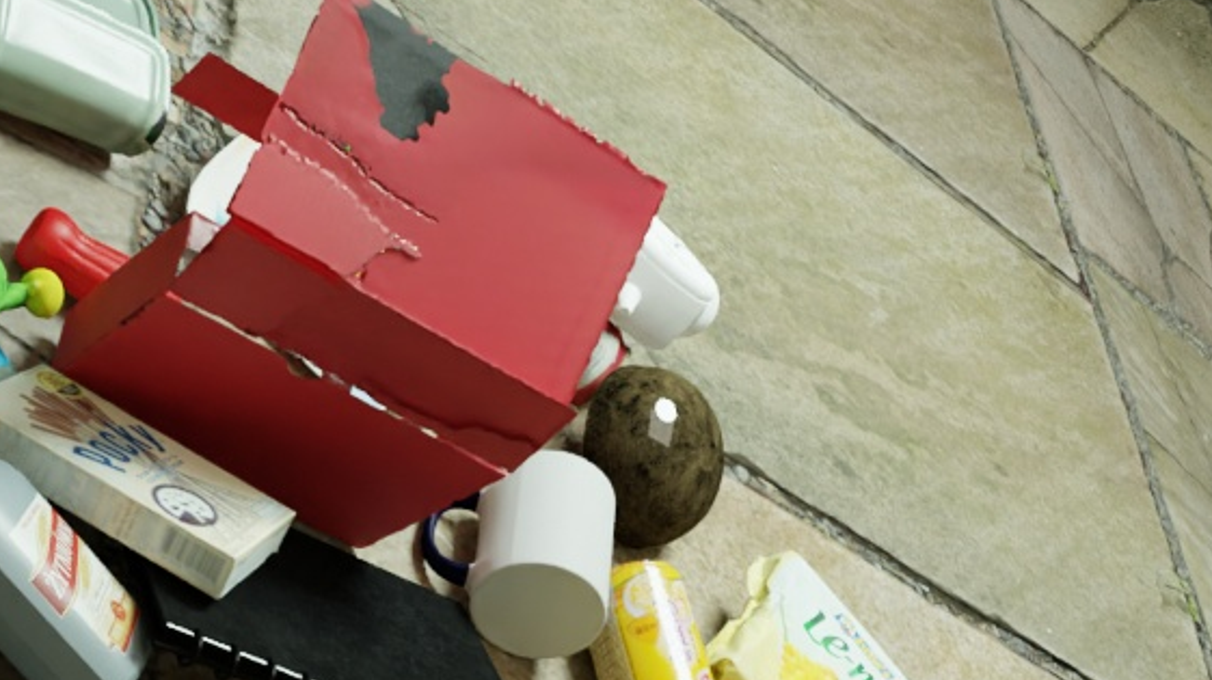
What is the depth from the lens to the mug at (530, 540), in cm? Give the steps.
Opposite edges: (543, 448), (542, 659)
True size across the view ≈ 12.3 cm
Size in the image = √((543 - 542)² + (659 - 448)²) = 211 px
Focal length ≈ 1980 px
Depth = focal length · true size / size in the image = 1980 · 12.3 / 211 = 115.4 cm
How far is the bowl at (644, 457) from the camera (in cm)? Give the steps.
Opposite edges: (652, 365), (652, 549)
True size across the view ≈ 12.0 cm
Size in the image = 549 - 365 = 184 px
Depth = focal length · true size / size in the image = 1980 · 12.0 / 184 = 129.1 cm
